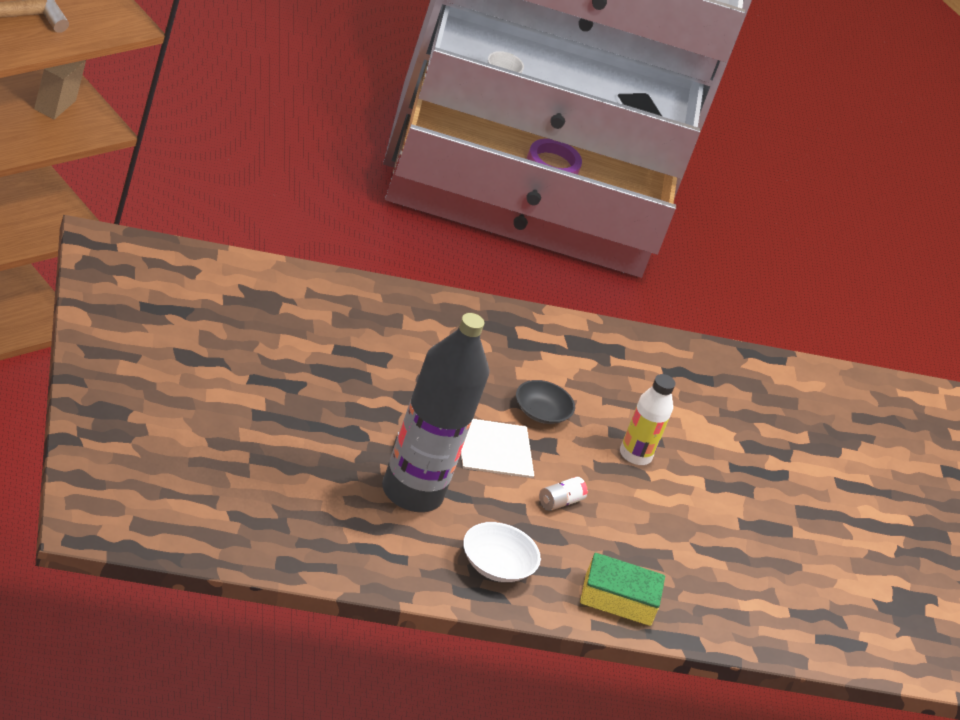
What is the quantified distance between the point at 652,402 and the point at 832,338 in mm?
1940

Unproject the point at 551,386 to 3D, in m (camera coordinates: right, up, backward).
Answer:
(0.102, -0.038, -5.215)

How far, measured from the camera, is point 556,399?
17.100 feet

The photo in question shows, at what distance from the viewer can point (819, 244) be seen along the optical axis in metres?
7.213

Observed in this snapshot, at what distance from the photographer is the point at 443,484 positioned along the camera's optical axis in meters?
4.944

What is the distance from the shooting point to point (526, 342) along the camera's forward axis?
5.307 metres

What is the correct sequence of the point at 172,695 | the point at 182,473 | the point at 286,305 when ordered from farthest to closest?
the point at 172,695
the point at 286,305
the point at 182,473

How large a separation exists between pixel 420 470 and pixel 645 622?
1.201ft

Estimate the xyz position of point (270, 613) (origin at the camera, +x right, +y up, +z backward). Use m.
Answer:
(-0.345, -0.418, -5.998)

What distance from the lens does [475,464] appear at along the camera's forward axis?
16.610 ft

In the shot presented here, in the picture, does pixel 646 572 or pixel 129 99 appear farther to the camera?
pixel 129 99

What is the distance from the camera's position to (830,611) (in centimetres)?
503.9

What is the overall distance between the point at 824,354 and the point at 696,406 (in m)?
1.680

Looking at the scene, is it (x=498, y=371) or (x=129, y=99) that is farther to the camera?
(x=129, y=99)

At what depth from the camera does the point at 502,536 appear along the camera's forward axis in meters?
4.945

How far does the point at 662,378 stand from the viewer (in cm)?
510.1

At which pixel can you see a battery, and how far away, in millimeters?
[563,493], 5027 millimeters

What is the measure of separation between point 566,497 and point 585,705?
107.8cm
